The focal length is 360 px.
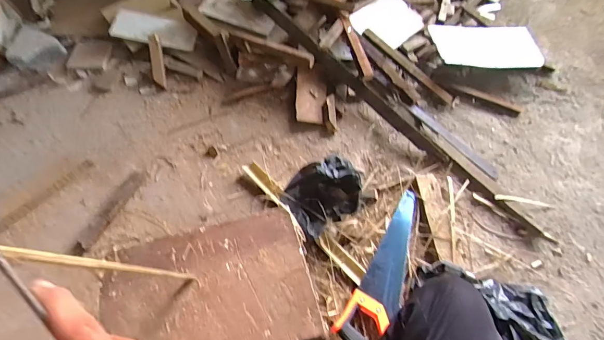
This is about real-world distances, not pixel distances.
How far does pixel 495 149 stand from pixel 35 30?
1.466 metres

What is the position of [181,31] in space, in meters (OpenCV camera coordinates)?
(-0.392, -0.450, 1.169)

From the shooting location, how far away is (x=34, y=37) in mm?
1140

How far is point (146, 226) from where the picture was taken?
0.855 meters

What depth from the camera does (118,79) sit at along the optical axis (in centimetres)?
111.4

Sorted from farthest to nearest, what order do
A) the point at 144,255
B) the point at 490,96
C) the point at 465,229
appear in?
the point at 490,96, the point at 465,229, the point at 144,255

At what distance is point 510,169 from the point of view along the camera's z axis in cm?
100.3

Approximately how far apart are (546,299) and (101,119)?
1214mm

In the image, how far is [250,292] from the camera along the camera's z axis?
569 mm

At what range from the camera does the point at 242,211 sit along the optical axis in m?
0.874

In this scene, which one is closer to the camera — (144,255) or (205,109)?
(144,255)

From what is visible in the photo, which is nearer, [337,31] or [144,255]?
[144,255]

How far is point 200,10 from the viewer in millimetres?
1156

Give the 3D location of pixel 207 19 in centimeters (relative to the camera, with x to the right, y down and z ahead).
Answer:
(-29.6, -47.0, 112.3)

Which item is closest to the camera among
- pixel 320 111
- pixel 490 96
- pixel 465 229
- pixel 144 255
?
pixel 144 255

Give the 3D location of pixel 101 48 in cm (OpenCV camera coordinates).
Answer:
(-65.4, -39.7, 117.8)

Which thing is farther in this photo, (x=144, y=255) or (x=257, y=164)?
(x=257, y=164)

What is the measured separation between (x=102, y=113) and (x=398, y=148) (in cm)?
85.6

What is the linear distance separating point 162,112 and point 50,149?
0.300 metres

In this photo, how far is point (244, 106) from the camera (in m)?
1.073

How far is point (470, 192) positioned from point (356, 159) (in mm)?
312

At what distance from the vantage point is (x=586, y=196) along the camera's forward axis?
37.66 inches

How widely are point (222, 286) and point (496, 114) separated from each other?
3.213 feet
